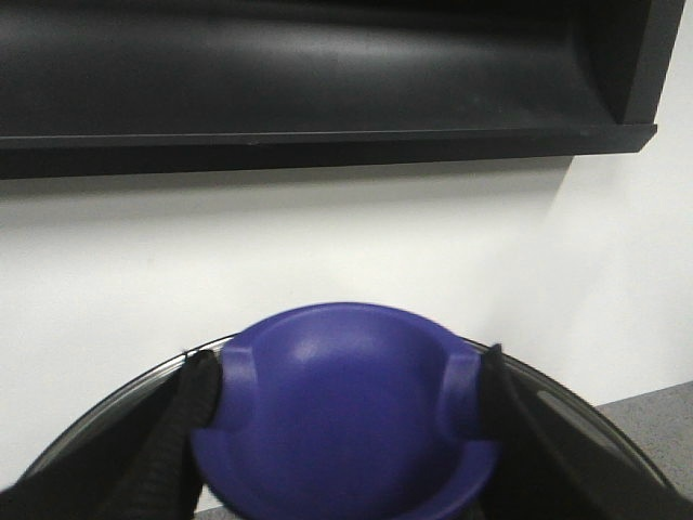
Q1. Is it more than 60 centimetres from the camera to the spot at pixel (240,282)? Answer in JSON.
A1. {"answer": false}

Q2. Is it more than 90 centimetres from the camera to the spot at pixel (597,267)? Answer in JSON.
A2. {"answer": false}

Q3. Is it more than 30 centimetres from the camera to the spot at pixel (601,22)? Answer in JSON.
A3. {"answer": true}

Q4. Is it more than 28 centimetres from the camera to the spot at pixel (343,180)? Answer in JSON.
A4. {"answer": true}

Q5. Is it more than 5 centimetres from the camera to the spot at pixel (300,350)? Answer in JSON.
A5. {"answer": true}

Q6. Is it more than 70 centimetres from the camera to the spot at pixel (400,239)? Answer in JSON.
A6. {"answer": false}

